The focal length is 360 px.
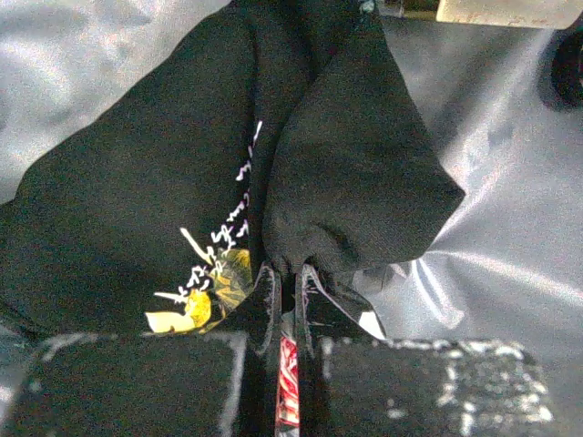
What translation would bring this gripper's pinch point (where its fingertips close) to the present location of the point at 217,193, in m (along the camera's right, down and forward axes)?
(-0.036, -0.031, 0.026)

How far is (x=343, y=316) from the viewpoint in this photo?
8.7 cm

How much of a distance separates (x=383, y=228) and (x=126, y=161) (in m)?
0.122

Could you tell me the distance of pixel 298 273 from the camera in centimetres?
12.6

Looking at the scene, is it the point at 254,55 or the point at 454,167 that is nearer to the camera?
the point at 254,55

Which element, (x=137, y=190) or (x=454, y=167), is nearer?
(x=137, y=190)

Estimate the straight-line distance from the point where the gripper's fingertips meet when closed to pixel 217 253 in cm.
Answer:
5.1

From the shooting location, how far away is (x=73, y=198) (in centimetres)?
16.5

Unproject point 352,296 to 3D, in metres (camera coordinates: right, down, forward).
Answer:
(0.023, 0.030, 0.144)

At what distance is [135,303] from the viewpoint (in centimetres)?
17.8

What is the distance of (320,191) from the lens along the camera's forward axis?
13.3 centimetres

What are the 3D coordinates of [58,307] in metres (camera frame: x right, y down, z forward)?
(-0.112, 0.041, 0.166)

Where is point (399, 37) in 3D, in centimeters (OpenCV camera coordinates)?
(6.4, -11.3, 21.6)

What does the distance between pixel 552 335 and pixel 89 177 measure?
0.881 feet

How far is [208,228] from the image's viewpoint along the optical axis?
0.177 meters

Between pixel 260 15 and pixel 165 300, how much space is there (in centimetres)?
15.1

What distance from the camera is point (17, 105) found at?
0.641 feet

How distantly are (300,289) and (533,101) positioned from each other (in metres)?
0.204

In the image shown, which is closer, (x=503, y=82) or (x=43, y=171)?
(x=43, y=171)

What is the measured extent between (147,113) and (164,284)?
85 mm

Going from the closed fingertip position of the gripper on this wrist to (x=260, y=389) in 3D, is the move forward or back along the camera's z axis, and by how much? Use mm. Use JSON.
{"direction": "back", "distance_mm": 98}

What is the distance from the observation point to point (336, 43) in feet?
0.549

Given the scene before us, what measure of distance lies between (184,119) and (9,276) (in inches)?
4.24

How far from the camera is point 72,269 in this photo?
0.167m

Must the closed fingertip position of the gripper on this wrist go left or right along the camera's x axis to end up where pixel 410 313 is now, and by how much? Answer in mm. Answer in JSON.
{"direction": "right", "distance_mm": 74}
